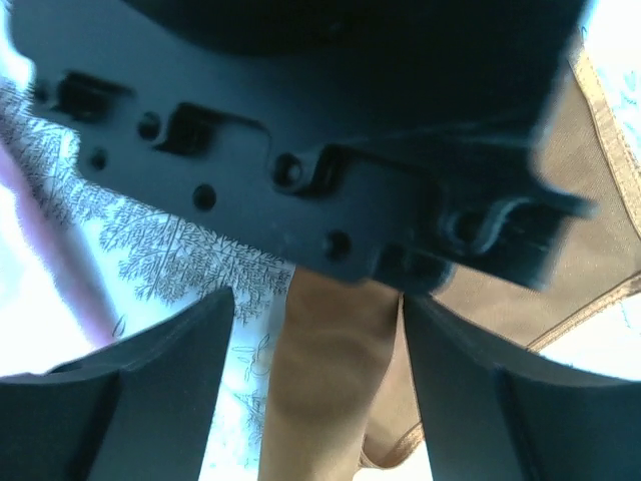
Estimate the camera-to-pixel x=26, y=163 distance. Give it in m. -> 0.128 metres.
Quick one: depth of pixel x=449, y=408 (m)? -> 0.094 metres.
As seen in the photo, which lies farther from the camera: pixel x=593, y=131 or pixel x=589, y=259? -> Pixel x=589, y=259.
